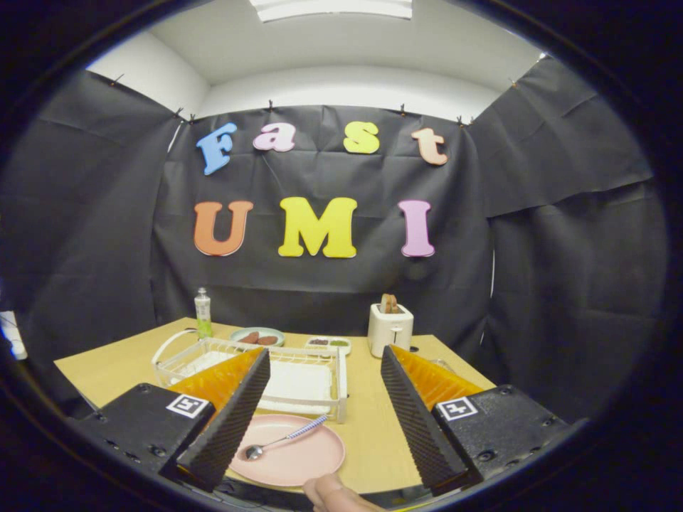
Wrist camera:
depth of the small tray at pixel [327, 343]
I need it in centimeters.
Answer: Around 74.4 centimeters
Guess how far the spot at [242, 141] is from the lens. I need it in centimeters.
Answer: Around 100.7 centimeters
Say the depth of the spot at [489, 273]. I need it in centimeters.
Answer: Around 96.7 centimeters
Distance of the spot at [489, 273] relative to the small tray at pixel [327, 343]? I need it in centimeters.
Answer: Around 85.7 centimeters
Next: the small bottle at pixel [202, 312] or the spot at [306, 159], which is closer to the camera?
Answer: The small bottle at pixel [202, 312]
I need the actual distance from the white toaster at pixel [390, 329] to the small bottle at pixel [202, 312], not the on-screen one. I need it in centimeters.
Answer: Around 64.2 centimeters
